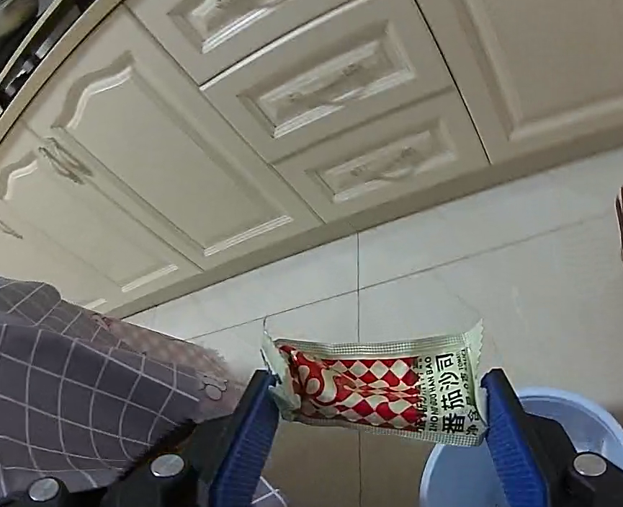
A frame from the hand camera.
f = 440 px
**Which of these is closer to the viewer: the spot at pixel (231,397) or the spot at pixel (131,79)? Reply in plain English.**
Between the spot at pixel (231,397) and the spot at pixel (131,79), the one that comes first in depth is the spot at pixel (231,397).

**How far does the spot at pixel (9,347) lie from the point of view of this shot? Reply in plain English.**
The spot at pixel (9,347) appears at a camera distance of 31.2 cm.

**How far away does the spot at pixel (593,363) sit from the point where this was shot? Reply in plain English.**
As far as I can tell, the spot at pixel (593,363) is 63.2 cm from the camera.

